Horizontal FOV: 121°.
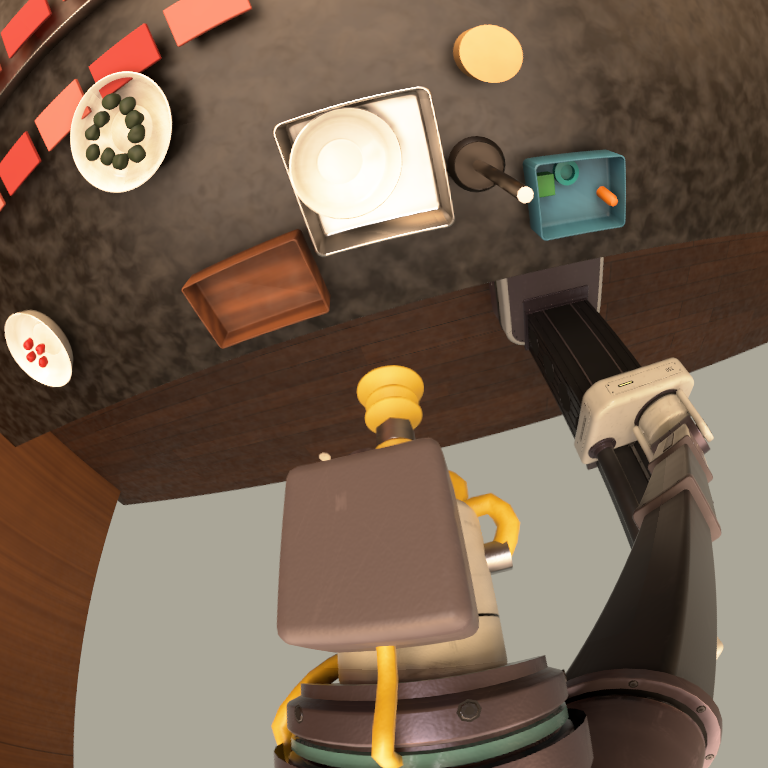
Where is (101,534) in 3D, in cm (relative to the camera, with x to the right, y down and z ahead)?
(-252.6, 134.6, 236.8)

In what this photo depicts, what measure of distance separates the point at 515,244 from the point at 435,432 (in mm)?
1876

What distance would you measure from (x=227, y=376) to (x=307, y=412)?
52.4cm

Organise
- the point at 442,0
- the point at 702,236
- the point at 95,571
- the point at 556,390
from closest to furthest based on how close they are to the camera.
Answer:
the point at 442,0
the point at 702,236
the point at 556,390
the point at 95,571

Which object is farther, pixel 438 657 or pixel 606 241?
pixel 606 241

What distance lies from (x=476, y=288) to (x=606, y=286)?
0.749m

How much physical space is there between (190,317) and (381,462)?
2.244 feet

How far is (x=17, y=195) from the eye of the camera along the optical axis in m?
0.368

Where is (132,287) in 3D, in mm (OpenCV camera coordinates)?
(-477, -183, 559)

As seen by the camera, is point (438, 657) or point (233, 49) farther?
point (233, 49)

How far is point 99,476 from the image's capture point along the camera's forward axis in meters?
2.565

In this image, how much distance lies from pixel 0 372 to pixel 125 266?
68.7 cm

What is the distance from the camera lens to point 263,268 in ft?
1.868

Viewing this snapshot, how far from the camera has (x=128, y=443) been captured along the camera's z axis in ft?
7.445

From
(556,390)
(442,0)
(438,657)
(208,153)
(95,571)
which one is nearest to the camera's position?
(438,657)

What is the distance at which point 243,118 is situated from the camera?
1.299ft

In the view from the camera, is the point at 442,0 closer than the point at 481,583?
No

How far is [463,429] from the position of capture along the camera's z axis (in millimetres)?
2358

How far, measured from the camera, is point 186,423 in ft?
7.038

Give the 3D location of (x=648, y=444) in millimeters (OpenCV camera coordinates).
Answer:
(692, 158, 769)

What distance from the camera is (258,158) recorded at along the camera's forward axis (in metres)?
0.443

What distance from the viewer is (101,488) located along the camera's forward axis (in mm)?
2546

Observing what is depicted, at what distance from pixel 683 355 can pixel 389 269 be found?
2.609 m
